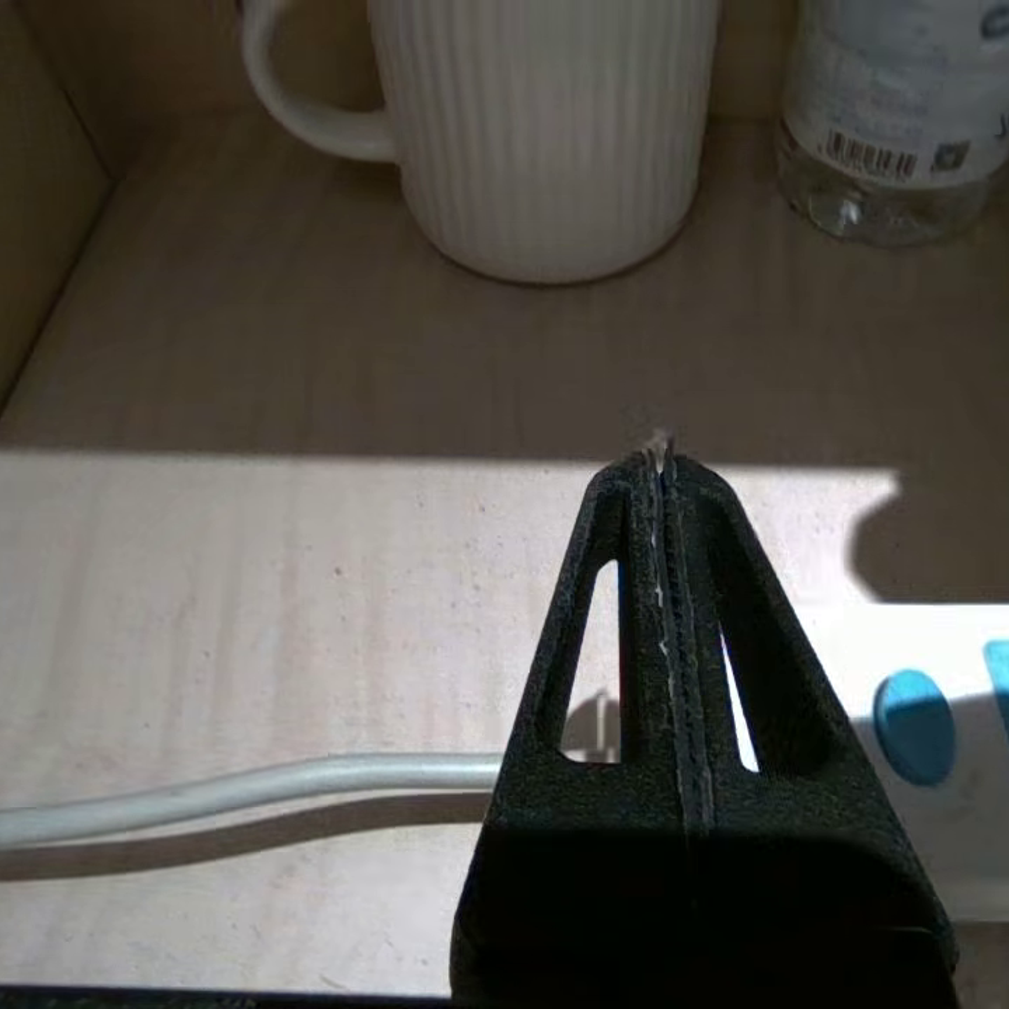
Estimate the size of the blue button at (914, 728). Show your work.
Real span: about 2.5 cm
Opposite edges: (906, 670), (922, 785)
Apparent span = sqrt((922 - 906)^2 + (785 - 670)^2) = 116 px
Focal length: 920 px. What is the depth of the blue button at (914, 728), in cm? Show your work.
Depth = focal length * real span / apparent span = 920 * 2.5 / 116 = 19.8 cm
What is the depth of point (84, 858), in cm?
19.0
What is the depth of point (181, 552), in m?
0.23
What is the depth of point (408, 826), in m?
0.19
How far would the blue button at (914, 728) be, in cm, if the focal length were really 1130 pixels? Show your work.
Depth = focal length * real span / apparent span = 1130 * 2.5 / 116 = 24.4 cm
